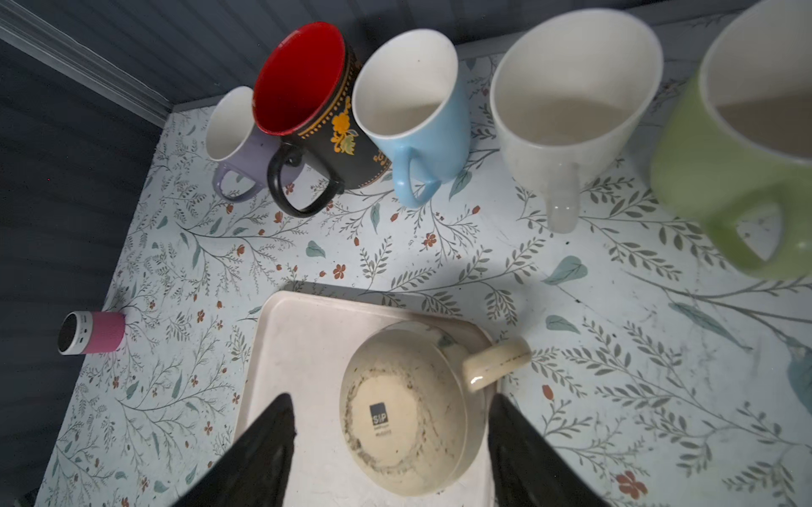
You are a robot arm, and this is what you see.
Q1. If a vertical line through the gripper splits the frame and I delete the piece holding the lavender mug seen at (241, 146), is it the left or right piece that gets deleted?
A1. Left

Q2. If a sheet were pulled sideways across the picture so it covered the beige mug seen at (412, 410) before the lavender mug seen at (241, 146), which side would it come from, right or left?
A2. Right

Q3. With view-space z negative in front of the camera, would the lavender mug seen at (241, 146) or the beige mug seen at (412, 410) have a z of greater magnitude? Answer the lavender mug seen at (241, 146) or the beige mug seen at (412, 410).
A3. The lavender mug

